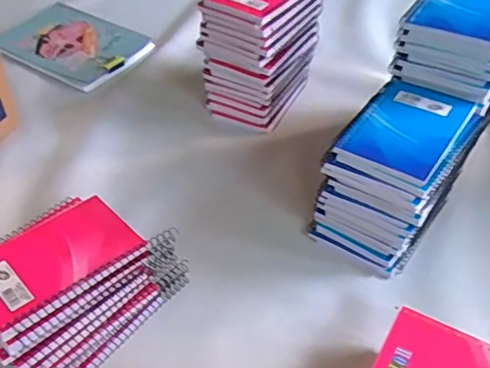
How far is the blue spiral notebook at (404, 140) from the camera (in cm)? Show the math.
Edge pixels: (331, 150), (477, 107)
Physical size ~ 13.9 cm
Size in the image = sqrt((477 - 331)**2 + (150 - 107)**2) = 152 px
Focal length ~ 500 px
Depth = focal length * physical size / size in the image = 500 * 13.9 / 152 = 45.7 cm
